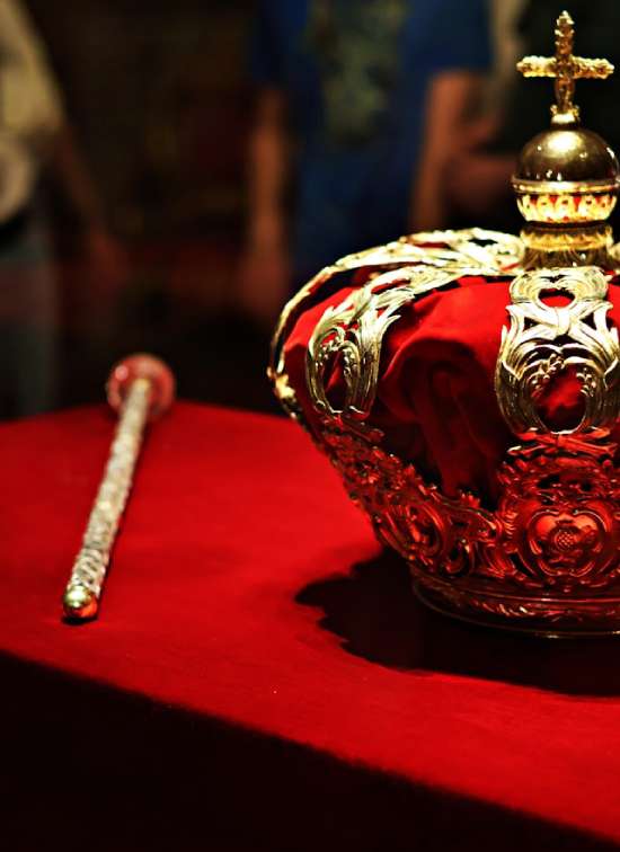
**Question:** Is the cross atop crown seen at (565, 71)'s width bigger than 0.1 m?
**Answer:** No

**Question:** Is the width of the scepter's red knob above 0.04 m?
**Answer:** Yes

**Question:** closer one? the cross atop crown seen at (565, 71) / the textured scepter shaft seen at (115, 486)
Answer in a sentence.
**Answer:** I'd say the cross atop crown.

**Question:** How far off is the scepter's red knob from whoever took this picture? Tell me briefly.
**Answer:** Close to 1.96 m.

